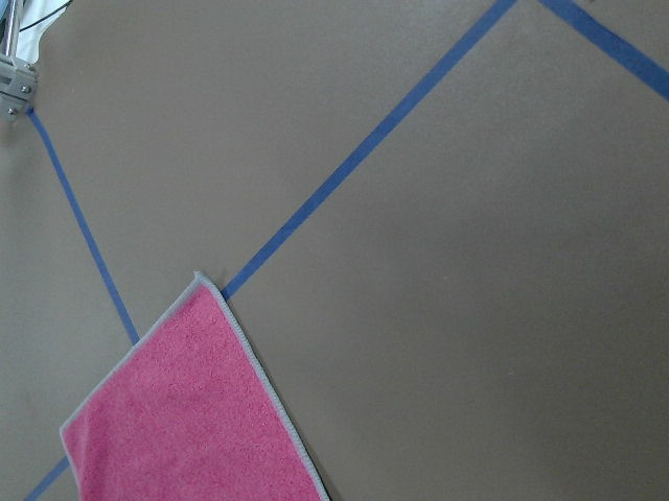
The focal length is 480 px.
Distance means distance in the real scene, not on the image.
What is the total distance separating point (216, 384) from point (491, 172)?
0.812ft

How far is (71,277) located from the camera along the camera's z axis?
48.3 cm

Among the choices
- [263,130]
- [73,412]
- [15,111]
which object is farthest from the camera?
[15,111]

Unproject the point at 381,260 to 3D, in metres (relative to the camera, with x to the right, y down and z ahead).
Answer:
(0.030, 0.007, 0.308)

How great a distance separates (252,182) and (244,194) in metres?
0.012

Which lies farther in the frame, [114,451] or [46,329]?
[46,329]

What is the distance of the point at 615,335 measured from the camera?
23.7 cm

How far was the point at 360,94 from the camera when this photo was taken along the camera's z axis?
12.92 inches

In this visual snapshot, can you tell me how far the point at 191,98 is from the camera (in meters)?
0.417

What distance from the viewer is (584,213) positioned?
0.820 ft

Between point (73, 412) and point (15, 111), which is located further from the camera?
point (15, 111)

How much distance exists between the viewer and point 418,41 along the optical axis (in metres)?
0.309

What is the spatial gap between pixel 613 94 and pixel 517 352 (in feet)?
0.471

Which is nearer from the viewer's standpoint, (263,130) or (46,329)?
(263,130)

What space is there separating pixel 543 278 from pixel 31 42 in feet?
2.053

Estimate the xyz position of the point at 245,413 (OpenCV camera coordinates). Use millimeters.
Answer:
(-64, 119, 347)

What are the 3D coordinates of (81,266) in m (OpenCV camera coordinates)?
(-0.251, 0.018, 0.477)

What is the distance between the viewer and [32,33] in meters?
0.574

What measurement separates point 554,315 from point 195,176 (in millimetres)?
293

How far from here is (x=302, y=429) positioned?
0.325m

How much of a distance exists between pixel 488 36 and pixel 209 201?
238 mm

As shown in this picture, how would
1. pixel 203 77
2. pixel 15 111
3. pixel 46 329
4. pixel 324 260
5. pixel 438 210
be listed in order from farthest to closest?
pixel 15 111
pixel 46 329
pixel 203 77
pixel 324 260
pixel 438 210

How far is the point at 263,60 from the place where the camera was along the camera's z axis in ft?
1.240
